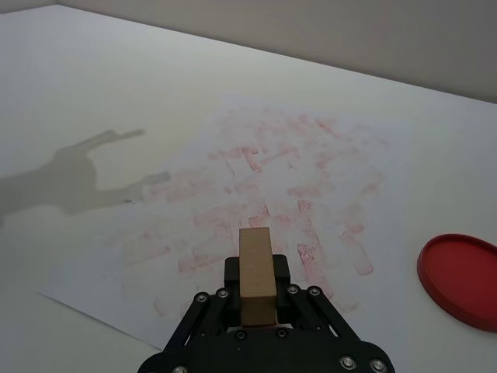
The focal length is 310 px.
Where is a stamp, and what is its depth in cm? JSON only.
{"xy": [255, 265], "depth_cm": 15.2}
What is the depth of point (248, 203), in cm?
23.5
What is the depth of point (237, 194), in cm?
24.2
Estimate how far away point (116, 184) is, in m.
0.249
